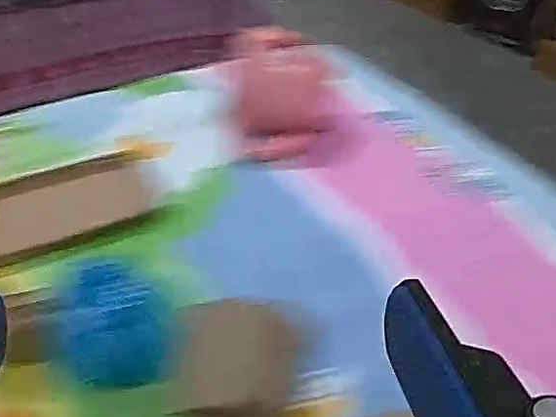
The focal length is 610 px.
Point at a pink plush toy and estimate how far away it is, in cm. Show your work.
Pixel: (281, 73)
Edges: (281, 28), (281, 157)
Apparent size = 157 − 28 = 129 px
True size ≈ 9.8 cm
Depth = focal length × true size ÷ apparent size = 610 × 9.8 ÷ 129 = 46.3 cm
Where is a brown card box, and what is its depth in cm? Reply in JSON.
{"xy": [16, 218], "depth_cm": 38.8}
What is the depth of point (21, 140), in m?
0.471
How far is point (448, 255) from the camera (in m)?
0.335
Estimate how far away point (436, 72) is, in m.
1.732
